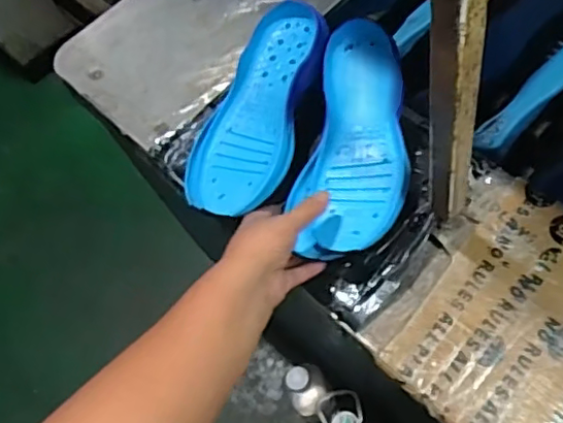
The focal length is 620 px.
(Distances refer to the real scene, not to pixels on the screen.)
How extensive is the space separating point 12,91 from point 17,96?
3.0 cm

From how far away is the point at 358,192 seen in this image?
616mm

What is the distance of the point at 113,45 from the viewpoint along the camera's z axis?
831 mm

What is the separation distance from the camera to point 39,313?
62.82 inches

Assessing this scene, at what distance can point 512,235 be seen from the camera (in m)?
0.604

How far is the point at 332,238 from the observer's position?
606 mm

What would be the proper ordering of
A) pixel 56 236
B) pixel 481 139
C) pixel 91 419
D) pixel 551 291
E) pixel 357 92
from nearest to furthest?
1. pixel 91 419
2. pixel 551 291
3. pixel 357 92
4. pixel 481 139
5. pixel 56 236

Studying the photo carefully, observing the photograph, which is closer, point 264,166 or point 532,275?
point 532,275

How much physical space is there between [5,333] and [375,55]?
1286mm

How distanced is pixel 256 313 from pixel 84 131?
1.329 metres

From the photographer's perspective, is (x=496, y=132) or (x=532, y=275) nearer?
(x=532, y=275)

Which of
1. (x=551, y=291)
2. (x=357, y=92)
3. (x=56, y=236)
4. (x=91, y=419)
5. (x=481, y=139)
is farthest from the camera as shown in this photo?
(x=56, y=236)

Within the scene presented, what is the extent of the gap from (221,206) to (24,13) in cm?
125.6

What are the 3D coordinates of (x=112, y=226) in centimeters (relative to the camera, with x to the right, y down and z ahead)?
(-39.7, 3.4, 157.3)

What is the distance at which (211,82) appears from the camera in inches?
30.94

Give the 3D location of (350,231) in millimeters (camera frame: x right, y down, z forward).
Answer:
(69, 19, 601)

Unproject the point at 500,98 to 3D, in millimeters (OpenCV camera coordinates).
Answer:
(325, -167, 883)

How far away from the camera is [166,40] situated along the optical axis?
826 millimetres

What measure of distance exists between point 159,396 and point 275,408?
913mm

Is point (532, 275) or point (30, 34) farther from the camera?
point (30, 34)

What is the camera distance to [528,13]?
2.802ft

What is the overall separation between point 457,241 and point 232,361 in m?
0.264

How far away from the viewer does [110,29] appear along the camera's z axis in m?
0.840
